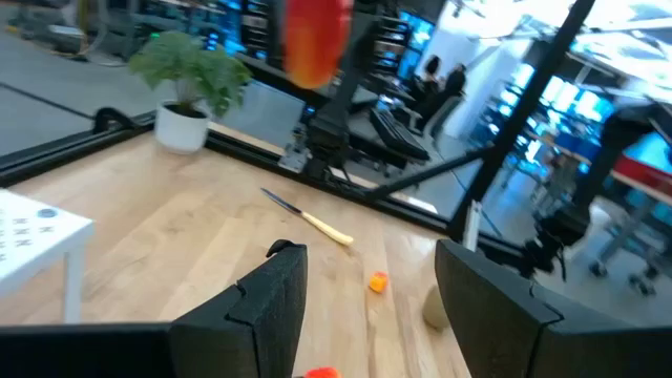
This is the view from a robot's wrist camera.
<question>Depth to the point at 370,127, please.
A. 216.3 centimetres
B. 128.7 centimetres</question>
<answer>B</answer>
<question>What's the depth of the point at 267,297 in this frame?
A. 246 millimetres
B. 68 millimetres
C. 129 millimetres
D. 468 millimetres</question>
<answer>B</answer>
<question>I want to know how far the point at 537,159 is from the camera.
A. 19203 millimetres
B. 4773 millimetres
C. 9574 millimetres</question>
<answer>B</answer>
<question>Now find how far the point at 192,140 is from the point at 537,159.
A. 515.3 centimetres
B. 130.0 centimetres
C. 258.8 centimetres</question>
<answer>A</answer>
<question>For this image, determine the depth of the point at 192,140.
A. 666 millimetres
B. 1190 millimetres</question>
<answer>A</answer>
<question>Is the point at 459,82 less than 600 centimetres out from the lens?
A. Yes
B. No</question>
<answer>A</answer>
